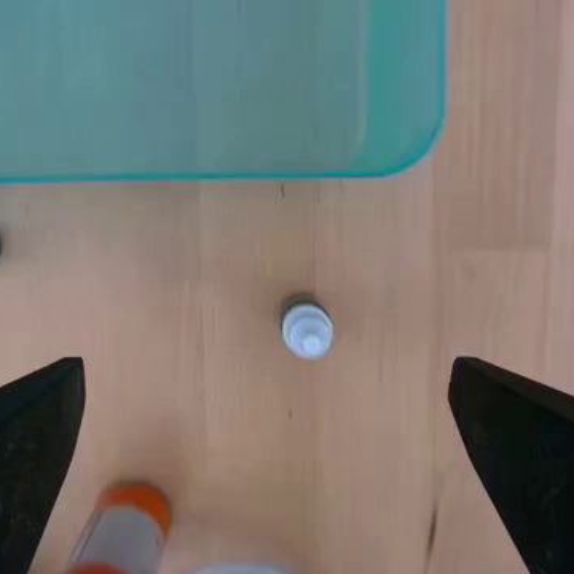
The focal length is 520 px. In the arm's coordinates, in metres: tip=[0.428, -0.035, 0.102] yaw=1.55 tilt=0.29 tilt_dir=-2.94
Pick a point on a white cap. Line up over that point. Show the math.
White cap: pixel (308, 329)
Spot straight below the gripper: (269, 322)
Offset right in the picture ≈ 0.013 m
Offset up in the picture ≈ 0.002 m
Picture right, in the arm's axes = (cos(yaw), sin(yaw)) = (cos(1.55), sin(1.55)) = (0.021, 1.000)
Picture up, in the arm's axes = (-sin(yaw), cos(yaw)) = (-1.000, 0.021)
Move = offset right × picture right + offset up × picture up = 0.013 × (0.021, 1.000) + 0.002 × (-1.000, 0.021) = (-0.002, 0.013) m
New position = tip + move = (0.428, -0.035) + (-0.002, 0.013) = (0.426, -0.022) m
Length of the move = √((-0.002)² + 0.013²) = 0.013 m
Already lined up (within 0.02 m)? 0.013 < 0.02, so yes
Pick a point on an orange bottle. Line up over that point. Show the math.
Orange bottle: pixel (120, 544)
Spot straight below the gripper: (269, 322)
Offset right in the picture ≈ -0.054 m
Offset up in the picture ≈ -0.077 m
Picture right, in the arm's axes = (cos(yaw), sin(yaw)) = (cos(1.55), sin(1.55)) = (0.021, 1.000)
Picture up, in the arm's axes = (-sin(yaw), cos(yaw)) = (-1.000, 0.021)
Move = offset right × picture right + offset up × picture up = -0.054 × (0.021, 1.000) + (-0.077) × (-1.000, 0.021) = (0.076, -0.056) m
New position = tip + move = (0.428, -0.035) + (0.076, -0.056) = (0.504, -0.091) m
Length of the move = √(0.076² + (-0.056)²) = 0.094 m
Already lined up (within 0.02 m)? 0.094 ≥ 0.02, so no
